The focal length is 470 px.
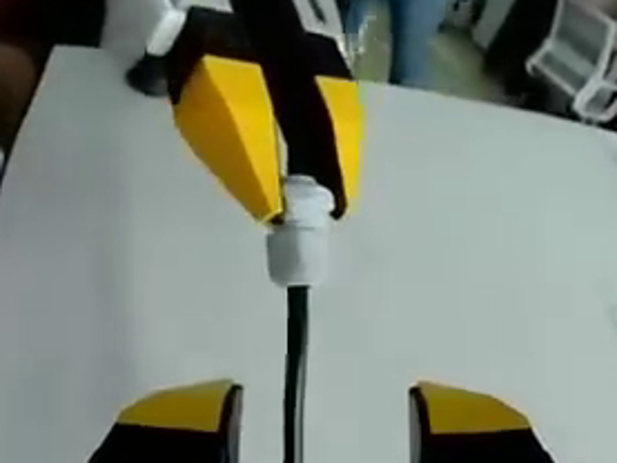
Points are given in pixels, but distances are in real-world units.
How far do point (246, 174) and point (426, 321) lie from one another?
0.910 ft

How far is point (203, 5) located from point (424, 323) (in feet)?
0.977

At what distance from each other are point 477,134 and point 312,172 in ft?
1.927

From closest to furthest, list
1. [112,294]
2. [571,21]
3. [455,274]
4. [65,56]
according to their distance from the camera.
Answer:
[112,294]
[455,274]
[65,56]
[571,21]

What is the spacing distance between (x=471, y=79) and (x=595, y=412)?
10.763ft

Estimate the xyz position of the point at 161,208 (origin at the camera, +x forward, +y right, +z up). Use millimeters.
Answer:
(363, -116, 16)

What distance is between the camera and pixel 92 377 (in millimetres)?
247

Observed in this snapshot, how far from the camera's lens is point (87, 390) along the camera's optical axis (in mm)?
240

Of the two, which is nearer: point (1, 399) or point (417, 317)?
point (1, 399)

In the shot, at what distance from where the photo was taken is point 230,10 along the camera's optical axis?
136 millimetres

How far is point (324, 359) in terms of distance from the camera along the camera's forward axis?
0.311 m

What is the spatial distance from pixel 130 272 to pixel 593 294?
46.2cm

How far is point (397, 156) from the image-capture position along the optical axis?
53.4 centimetres

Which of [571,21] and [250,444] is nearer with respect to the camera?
[250,444]

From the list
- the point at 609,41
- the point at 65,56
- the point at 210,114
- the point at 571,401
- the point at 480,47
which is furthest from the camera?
the point at 480,47

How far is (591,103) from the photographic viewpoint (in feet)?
7.366

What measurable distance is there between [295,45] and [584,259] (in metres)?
0.497

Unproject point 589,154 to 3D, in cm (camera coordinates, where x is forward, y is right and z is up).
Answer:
(78.0, 53.5, 12.9)

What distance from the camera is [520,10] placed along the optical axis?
114.92 inches

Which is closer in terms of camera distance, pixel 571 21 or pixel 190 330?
pixel 190 330

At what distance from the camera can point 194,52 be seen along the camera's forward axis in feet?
0.414

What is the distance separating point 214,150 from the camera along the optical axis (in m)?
0.129

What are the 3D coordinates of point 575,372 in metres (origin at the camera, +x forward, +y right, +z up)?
(0.363, 0.236, -0.135)
